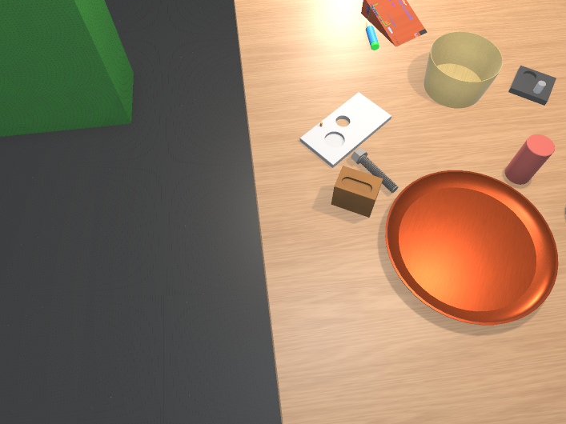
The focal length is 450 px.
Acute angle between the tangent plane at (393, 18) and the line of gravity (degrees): 71
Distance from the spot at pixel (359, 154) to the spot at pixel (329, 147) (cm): 6
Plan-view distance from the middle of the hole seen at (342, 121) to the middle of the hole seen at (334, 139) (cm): 5
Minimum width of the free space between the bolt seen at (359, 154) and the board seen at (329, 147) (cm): 1
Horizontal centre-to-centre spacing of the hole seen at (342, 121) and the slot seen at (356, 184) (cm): 17
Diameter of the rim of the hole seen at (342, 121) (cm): 3
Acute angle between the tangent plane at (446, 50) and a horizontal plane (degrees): 83
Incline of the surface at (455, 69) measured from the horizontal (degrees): 0
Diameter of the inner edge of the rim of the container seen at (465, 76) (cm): 13
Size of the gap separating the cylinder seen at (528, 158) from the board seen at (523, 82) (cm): 16
